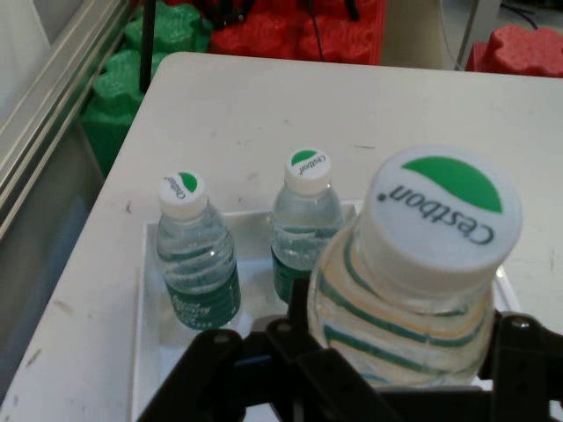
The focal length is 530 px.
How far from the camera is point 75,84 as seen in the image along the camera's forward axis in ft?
2.576

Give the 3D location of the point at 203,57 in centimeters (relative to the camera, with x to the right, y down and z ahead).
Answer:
(-11.5, -22.5, 78.4)

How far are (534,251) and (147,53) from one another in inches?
23.19

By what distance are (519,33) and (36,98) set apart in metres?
0.865

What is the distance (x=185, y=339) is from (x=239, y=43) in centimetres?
57.5

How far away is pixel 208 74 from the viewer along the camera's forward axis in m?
0.757

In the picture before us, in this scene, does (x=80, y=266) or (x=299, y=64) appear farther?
(x=299, y=64)

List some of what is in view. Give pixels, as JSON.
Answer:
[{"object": "held cap", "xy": [442, 215]}]

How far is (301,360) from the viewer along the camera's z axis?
11.2cm

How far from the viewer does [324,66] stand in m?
0.762

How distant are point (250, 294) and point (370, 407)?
0.428 m

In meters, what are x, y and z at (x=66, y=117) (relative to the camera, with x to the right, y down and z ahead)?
(-0.312, -0.135, 0.777)

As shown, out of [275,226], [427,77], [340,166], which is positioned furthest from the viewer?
[427,77]

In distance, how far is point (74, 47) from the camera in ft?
2.662

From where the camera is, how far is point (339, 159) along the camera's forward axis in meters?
0.639

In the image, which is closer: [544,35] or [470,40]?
[544,35]

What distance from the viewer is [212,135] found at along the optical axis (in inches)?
26.46

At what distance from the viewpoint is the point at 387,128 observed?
67.3 cm
